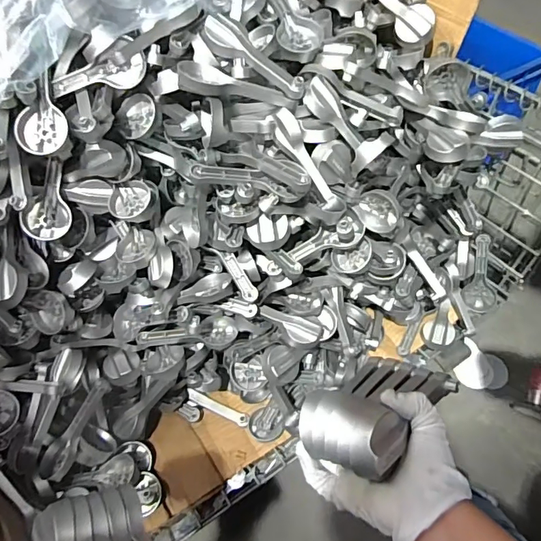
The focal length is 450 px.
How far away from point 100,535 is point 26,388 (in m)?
0.30

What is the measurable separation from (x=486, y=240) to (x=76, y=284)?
24.89 inches

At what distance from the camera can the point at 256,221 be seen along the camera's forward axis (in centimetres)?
56.7

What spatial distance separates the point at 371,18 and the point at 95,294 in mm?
539

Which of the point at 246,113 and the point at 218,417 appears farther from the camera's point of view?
the point at 218,417

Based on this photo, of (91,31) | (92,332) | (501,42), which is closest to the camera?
(91,31)

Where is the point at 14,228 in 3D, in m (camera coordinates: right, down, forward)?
(-0.333, -0.055, 0.586)

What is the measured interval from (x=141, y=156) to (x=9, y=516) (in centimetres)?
48.2

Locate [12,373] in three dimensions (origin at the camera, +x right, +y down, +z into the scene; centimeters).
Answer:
(-34.3, 13.8, 59.9)

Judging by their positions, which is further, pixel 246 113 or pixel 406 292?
pixel 406 292

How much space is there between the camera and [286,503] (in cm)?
76.9

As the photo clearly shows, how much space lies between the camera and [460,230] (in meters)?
0.75

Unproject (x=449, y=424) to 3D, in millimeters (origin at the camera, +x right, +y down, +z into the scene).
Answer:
(319, 274, 802)

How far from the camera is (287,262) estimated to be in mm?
574

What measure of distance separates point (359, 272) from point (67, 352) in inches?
16.32

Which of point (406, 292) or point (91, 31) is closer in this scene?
point (91, 31)

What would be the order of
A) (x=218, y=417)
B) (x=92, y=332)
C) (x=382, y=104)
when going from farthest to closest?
(x=218, y=417), (x=92, y=332), (x=382, y=104)

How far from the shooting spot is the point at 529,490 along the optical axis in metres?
0.77

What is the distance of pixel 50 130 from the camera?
1.738 ft

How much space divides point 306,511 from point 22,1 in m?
0.81

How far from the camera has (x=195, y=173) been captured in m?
0.52

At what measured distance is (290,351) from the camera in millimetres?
650

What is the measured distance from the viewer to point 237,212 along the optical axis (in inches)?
22.17
